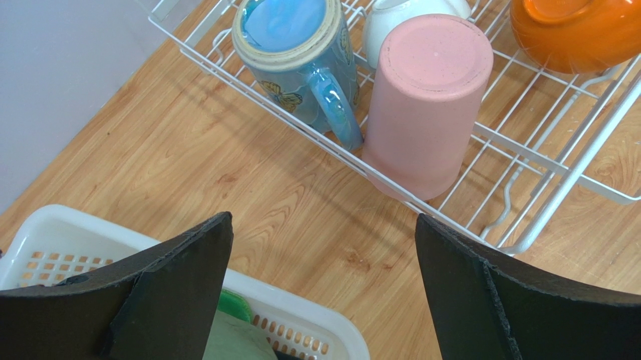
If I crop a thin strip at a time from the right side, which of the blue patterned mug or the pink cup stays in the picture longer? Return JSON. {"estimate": "the blue patterned mug"}
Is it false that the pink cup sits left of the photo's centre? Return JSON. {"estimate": "yes"}
